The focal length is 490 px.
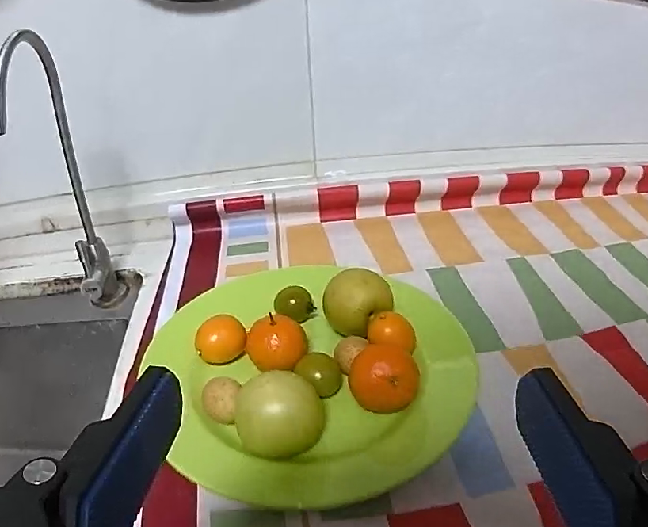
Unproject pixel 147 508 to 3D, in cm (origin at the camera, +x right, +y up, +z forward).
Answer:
(-10.0, -13.8, 23.7)

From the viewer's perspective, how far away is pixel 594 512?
6.8 cm

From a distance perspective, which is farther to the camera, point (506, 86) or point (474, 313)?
point (506, 86)

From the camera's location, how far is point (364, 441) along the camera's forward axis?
0.873ft

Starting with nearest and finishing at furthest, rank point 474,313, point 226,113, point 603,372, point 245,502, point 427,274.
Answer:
point 245,502 < point 603,372 < point 474,313 < point 427,274 < point 226,113

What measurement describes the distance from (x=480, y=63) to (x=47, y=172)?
1.577ft

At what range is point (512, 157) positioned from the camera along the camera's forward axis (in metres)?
0.522

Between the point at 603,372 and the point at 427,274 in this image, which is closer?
the point at 603,372

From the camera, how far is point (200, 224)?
50.1 cm

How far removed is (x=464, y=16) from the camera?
0.434 metres

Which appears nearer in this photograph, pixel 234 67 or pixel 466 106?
pixel 234 67

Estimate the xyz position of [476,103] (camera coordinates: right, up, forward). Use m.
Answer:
(0.163, 0.172, 0.486)

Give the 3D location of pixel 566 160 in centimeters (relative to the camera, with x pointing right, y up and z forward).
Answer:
(29.1, 12.3, 52.6)

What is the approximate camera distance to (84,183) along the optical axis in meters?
0.479

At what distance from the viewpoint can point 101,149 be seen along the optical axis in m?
0.463

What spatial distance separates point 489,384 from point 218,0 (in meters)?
0.400

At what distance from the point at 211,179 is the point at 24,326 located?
0.247 metres

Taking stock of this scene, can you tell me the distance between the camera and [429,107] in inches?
19.04

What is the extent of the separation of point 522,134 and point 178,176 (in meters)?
0.385

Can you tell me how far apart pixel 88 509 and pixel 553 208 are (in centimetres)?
54.8

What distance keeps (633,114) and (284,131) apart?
43.8cm

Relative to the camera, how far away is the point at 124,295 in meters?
0.436

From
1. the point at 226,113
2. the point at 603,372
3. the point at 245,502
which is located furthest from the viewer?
the point at 226,113
